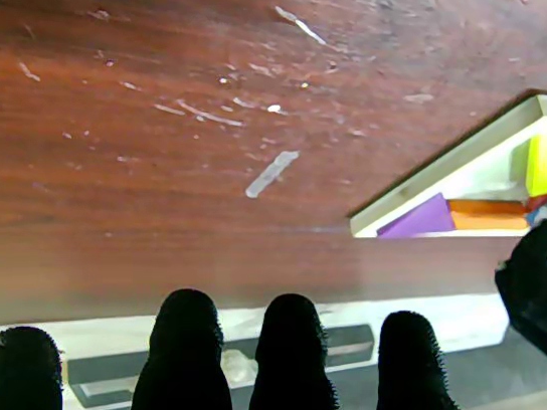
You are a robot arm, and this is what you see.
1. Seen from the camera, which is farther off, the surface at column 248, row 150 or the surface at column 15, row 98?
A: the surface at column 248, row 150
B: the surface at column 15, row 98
A
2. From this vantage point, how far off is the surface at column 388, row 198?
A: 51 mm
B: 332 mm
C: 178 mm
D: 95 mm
B
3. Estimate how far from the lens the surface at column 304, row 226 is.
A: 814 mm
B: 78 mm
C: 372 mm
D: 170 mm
C
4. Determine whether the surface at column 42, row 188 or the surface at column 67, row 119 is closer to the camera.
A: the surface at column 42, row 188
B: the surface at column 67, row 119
B
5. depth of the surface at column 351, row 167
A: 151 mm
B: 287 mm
B
